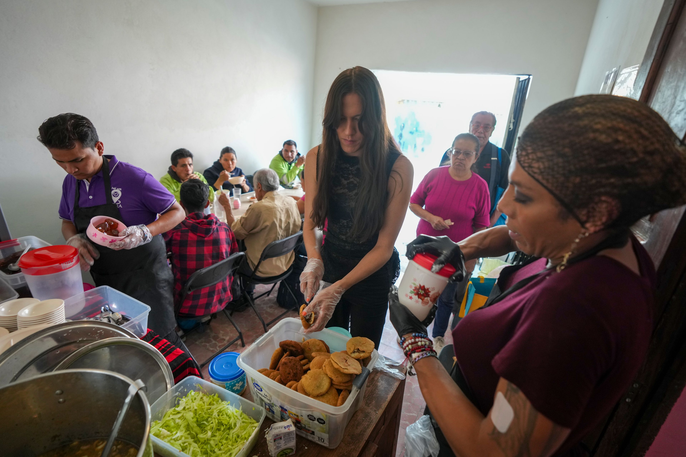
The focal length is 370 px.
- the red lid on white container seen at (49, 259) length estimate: 19.2 cm.
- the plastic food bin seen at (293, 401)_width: 31.0 cm.
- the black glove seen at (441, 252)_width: 9.4 cm.
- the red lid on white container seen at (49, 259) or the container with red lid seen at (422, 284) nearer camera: The container with red lid.
